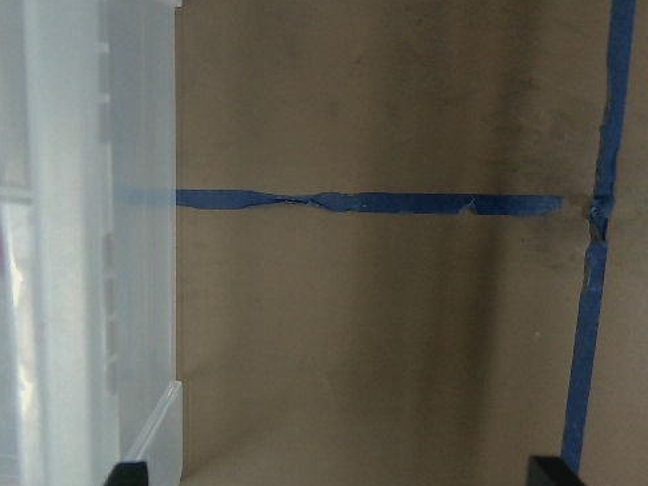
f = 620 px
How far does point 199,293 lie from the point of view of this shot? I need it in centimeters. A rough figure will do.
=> 32 centimeters
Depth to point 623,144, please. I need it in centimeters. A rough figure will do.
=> 29 centimeters
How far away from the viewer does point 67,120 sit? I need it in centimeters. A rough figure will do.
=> 18 centimeters
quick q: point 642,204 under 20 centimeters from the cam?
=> no
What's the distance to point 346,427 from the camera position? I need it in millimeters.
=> 331 millimeters
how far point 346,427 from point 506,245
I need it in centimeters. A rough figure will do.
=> 13 centimeters
